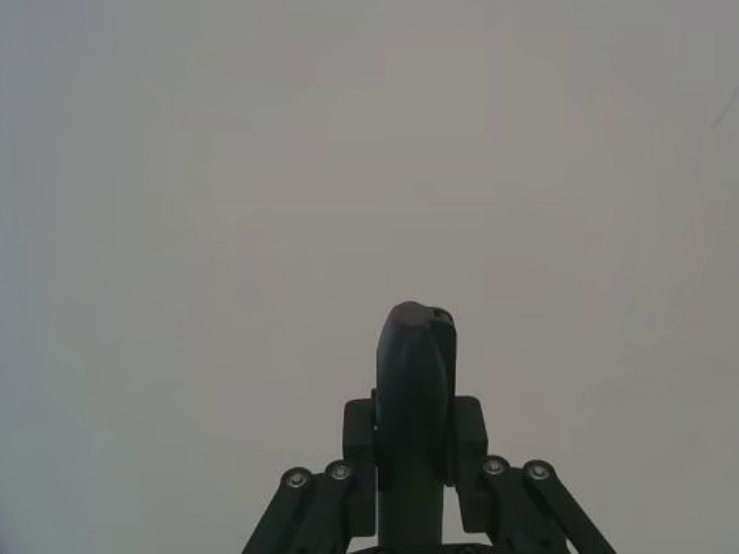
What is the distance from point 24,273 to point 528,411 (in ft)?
1.62

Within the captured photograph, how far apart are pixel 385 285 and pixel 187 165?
19.5 cm

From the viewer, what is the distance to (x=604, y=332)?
469 mm

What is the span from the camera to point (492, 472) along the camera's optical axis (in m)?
0.15

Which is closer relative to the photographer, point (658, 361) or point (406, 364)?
point (406, 364)

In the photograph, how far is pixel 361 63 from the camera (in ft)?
1.51

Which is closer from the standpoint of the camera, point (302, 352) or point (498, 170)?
point (498, 170)

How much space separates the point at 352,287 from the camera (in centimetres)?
51.8

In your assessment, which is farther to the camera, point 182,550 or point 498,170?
point 182,550

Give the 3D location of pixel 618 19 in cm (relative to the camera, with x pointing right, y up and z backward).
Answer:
(16.7, 17.3, -41.0)

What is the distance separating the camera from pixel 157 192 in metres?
0.54

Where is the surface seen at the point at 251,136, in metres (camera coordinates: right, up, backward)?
(-0.095, 0.113, -0.501)

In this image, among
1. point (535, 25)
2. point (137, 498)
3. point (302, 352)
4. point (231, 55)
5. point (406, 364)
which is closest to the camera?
point (406, 364)

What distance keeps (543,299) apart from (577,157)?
0.362ft

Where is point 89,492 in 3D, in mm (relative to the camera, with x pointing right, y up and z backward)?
(-311, -240, -674)

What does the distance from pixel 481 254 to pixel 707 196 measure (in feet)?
0.54

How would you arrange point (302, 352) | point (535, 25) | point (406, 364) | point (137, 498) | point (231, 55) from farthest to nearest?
point (137, 498) > point (302, 352) > point (231, 55) > point (535, 25) > point (406, 364)

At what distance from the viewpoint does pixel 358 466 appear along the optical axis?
0.502 ft

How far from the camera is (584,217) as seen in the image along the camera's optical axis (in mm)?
451

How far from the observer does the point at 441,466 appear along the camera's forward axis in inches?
6.17

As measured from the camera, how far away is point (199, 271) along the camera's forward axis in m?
0.55

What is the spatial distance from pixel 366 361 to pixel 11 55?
0.40 meters

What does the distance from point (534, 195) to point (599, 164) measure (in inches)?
1.99
